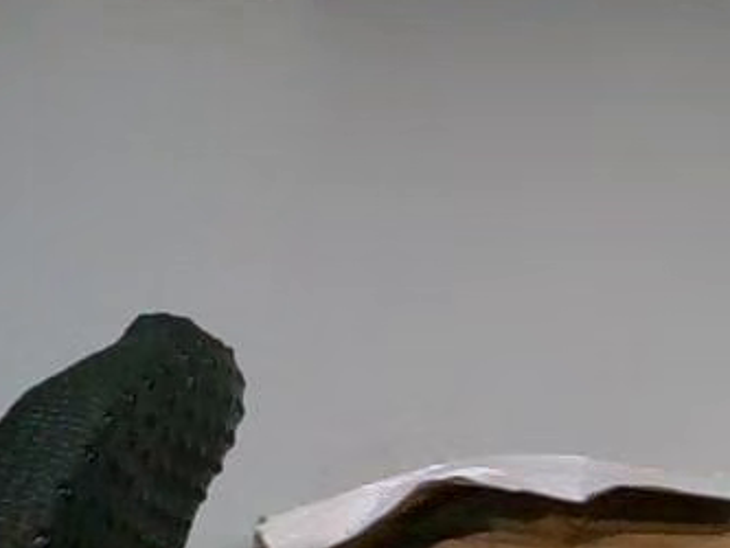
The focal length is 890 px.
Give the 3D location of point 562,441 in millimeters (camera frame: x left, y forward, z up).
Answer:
(-39, 171, -33)

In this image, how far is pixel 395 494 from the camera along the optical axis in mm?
133

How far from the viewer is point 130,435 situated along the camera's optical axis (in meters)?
0.077

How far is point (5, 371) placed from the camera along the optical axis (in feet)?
0.673

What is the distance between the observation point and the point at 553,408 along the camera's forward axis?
0.594 feet

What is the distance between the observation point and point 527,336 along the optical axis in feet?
0.680

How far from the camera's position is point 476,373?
195mm

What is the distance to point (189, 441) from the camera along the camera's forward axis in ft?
0.301

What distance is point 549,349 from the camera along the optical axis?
202 millimetres

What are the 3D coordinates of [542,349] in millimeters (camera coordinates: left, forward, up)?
(-41, 202, -18)

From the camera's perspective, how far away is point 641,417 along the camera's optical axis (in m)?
0.176

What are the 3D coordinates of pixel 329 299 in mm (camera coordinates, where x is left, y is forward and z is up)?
(9, 229, -7)

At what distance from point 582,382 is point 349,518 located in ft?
0.254
